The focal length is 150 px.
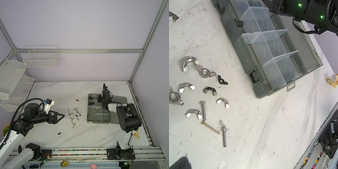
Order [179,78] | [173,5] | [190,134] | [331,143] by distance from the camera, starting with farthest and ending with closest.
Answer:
[331,143] → [173,5] → [179,78] → [190,134]

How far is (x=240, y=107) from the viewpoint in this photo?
1.132ft

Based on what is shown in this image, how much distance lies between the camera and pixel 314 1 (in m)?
0.311

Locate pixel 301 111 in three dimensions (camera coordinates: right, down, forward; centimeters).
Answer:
(15.4, 8.0, 45.6)

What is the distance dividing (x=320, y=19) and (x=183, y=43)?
302 millimetres

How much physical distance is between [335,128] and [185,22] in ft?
1.730

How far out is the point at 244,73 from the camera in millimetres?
386

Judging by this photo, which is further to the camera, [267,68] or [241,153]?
[267,68]

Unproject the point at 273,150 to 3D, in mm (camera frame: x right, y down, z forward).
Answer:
(50, 150, 355)

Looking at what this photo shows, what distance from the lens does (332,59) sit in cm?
72.1

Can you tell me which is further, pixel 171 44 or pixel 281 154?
pixel 281 154

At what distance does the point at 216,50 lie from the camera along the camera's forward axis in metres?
0.365

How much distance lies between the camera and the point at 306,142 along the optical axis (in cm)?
42.2

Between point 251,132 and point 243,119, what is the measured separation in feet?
0.109

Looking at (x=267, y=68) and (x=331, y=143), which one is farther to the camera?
(x=331, y=143)

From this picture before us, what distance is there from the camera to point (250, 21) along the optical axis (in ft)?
1.319

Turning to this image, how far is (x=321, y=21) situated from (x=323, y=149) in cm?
36.1

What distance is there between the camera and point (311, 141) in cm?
44.4

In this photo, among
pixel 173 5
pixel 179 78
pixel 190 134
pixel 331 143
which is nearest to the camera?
pixel 190 134

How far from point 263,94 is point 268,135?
9.6cm

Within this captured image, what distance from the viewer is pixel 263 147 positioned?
343 millimetres

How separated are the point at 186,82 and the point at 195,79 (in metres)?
0.020

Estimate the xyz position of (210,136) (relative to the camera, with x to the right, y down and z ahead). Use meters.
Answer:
(-0.081, 0.094, 0.292)
